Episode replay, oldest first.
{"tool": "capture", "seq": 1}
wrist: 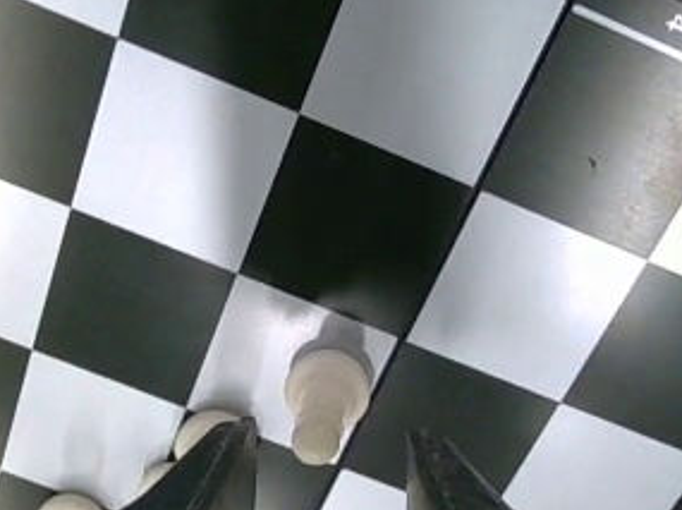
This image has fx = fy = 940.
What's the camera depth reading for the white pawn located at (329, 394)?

Around 175mm.

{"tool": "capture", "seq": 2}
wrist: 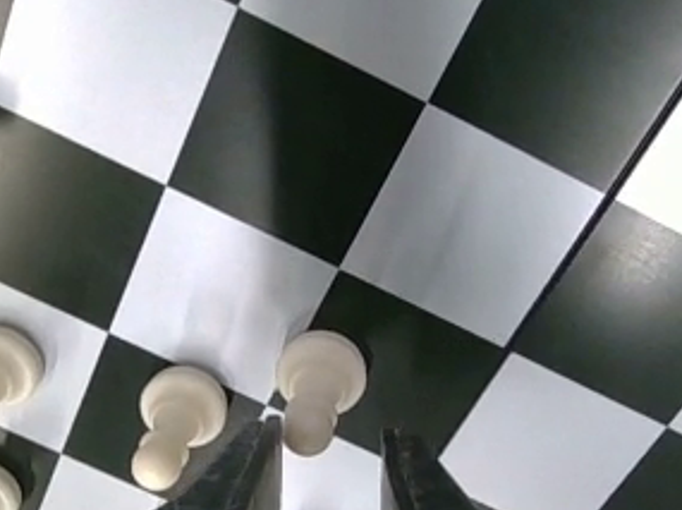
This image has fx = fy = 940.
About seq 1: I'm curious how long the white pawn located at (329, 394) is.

22mm, roughly.

